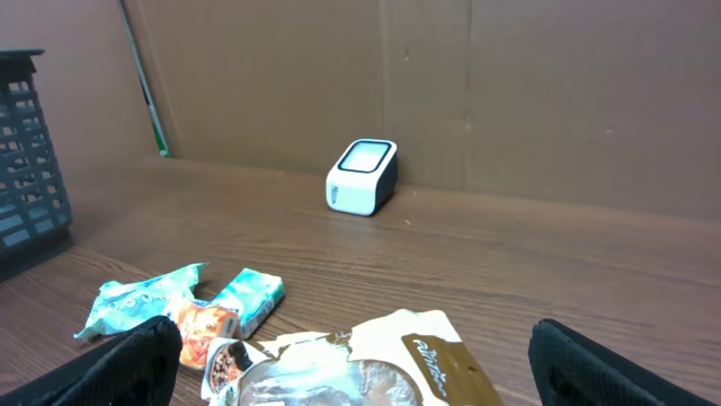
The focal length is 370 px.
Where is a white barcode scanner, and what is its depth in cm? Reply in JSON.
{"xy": [362, 179], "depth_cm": 56.1}
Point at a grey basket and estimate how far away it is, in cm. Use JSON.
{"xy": [34, 199], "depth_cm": 49.8}
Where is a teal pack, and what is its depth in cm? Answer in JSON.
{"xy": [131, 302], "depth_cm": 37.8}
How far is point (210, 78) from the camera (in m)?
0.820
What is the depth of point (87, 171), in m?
0.932
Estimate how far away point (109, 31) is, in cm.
93.3
